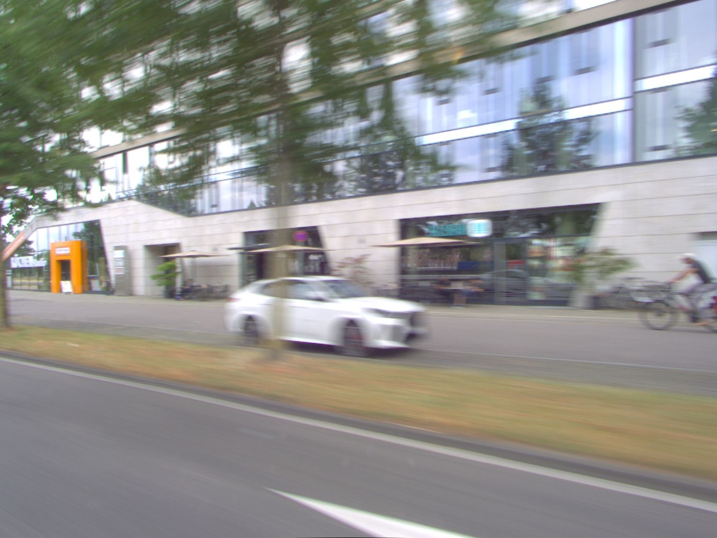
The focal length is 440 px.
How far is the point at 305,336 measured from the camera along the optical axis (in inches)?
355

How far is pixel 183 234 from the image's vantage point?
28125mm

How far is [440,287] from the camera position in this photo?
18470 millimetres

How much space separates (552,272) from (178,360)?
1441cm

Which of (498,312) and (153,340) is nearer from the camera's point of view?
(153,340)

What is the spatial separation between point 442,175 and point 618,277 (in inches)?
436

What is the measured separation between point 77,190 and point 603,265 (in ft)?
55.3

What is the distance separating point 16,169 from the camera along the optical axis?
10.9 m

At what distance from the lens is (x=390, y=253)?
2052cm

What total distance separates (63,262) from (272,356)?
122 ft

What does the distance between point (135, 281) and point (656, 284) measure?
30.3 meters

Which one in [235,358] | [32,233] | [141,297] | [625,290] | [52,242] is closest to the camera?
[235,358]

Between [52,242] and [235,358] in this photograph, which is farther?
[52,242]

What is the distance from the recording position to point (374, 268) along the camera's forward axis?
2094cm

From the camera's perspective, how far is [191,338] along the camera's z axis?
11384mm

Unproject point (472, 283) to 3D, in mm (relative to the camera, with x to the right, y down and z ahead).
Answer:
(5021, 633, 19577)

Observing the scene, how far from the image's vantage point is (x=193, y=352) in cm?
844

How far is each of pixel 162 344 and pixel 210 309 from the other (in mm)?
10833

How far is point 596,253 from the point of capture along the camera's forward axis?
53.0 ft

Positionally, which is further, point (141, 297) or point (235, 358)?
point (141, 297)

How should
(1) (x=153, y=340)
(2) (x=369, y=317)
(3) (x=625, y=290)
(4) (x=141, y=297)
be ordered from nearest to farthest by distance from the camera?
(2) (x=369, y=317) < (1) (x=153, y=340) < (3) (x=625, y=290) < (4) (x=141, y=297)

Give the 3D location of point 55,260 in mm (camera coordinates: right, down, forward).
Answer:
(-25030, -647, 35846)

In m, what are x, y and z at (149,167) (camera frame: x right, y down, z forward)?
(-3.63, -1.70, 7.58)
